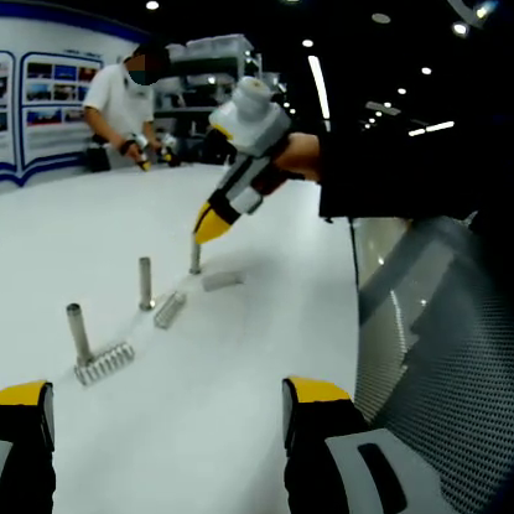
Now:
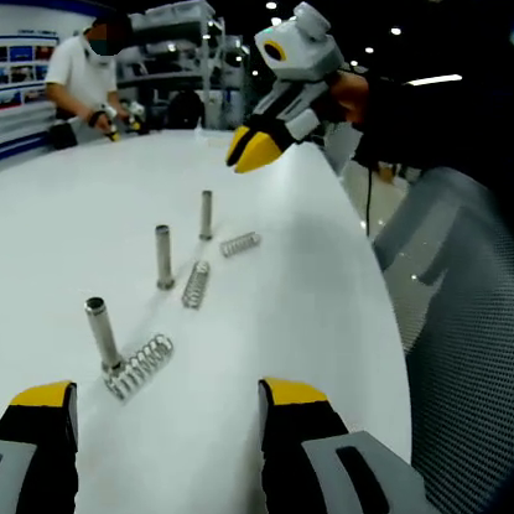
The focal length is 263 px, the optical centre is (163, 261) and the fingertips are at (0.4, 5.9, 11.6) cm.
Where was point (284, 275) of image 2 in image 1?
[257, 311]
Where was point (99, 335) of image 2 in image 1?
[76, 333]
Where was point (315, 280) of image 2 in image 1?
[288, 317]
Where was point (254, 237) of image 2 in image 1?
[234, 276]
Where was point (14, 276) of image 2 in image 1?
[27, 282]
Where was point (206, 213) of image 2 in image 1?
[193, 251]
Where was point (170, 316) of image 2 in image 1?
[142, 331]
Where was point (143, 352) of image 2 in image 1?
[109, 353]
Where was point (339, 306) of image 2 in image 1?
[308, 339]
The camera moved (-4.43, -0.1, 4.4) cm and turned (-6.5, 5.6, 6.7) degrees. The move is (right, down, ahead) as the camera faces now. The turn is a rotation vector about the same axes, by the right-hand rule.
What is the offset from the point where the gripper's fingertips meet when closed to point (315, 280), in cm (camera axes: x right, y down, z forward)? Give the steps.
Match in image 1: (288, 317)
Lens distortion: too large to triangulate
Depth by eye ≈ 23.3 cm
Right of the camera ≈ 15.3 cm
Down from the camera ≈ 2.0 cm
Offset = (right, down, depth) − fingertips = (15.3, 2.0, 23.3) − (0.4, 5.9, 11.6) = (14.9, -3.9, 11.7) cm
Between the fingers? no
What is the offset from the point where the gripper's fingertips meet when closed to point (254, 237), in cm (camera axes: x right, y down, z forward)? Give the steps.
Match in image 1: (234, 276)
Lens distortion: small
Without the rotation = (234, 276) rotated by (6.5, -5.6, -6.7) degrees = (207, 239)
Shift in x = 207 − 254 = -47 px
Pixels from centre = 207 − 163 = 44 px
Depth = (focal length × move right − pixels from centre × move ahead) ÷ shift = (263 × (-4.43) − 44 × 4.4) ÷ (-47) = (-1165.09 − 193.6) ÷ (-47) = -1358.69 ÷ (-47) = 28.9 cm
Right of the camera ≈ 10.5 cm
Down from the camera ≈ -2.7 cm
Offset = (right, down, depth) − fingertips = (10.5, -2.7, 28.9) − (0.4, 5.9, 11.6) = (10.1, -8.6, 17.3) cm
Between the fingers? no
